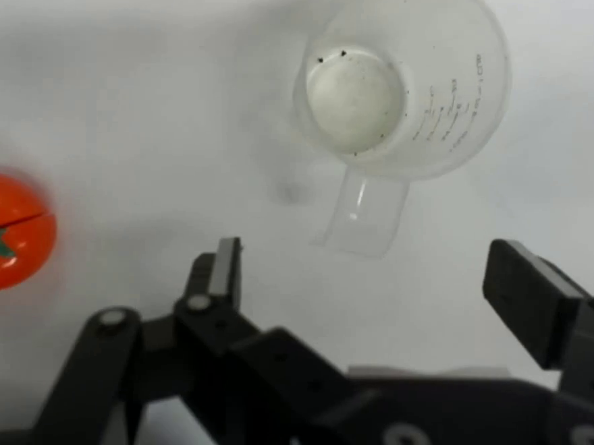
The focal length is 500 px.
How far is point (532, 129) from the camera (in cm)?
29.8
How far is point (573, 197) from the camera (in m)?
0.302
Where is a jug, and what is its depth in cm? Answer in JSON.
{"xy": [402, 88], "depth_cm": 29.2}
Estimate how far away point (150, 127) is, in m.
0.285
